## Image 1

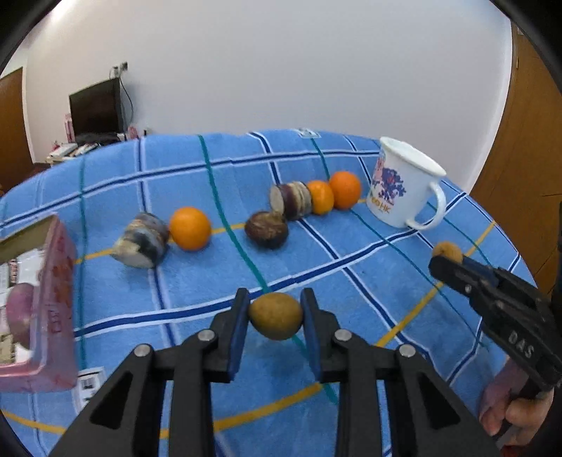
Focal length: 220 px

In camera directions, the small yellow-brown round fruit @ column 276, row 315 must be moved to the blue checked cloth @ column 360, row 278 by 77 millimeters to the right, 2 millimeters up and 83 millimeters forward.
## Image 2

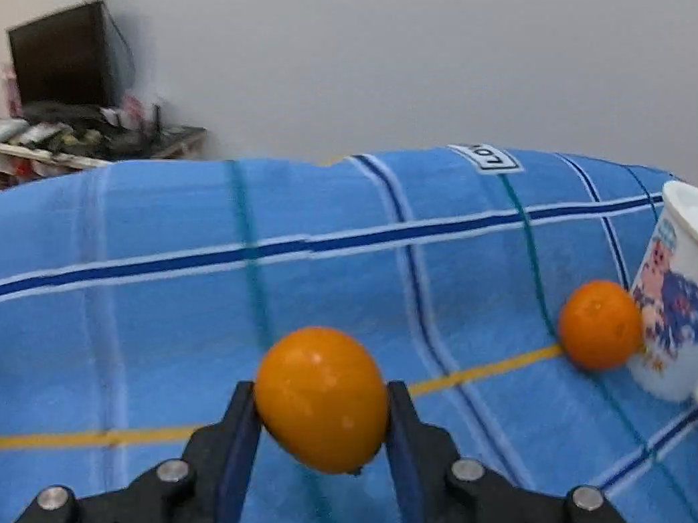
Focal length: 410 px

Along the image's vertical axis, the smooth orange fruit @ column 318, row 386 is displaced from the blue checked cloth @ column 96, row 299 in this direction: down.
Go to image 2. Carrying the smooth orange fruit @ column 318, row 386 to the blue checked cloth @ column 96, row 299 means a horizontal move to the left in the frame.
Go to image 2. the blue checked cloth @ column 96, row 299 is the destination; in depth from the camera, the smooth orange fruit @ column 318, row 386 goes farther
